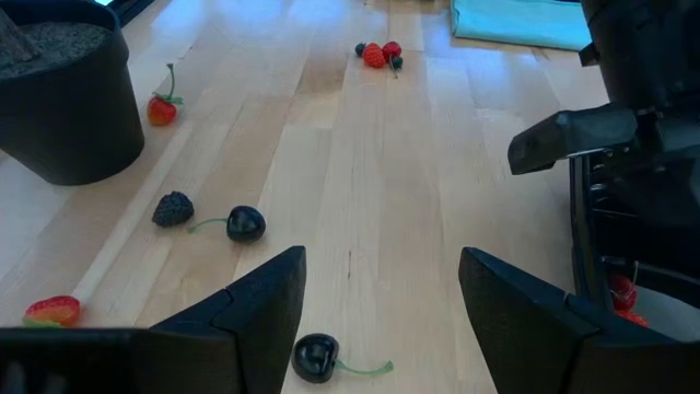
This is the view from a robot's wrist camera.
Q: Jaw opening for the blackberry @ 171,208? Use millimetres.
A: 27 millimetres
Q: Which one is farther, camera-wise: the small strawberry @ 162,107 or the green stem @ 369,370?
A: The small strawberry
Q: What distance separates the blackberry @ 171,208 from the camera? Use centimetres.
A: 24.0 centimetres
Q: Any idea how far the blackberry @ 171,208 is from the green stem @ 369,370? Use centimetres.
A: 16.6 centimetres
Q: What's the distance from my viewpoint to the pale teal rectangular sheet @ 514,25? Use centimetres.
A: 46.9 centimetres
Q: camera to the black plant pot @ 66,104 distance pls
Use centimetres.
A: 21.7 centimetres
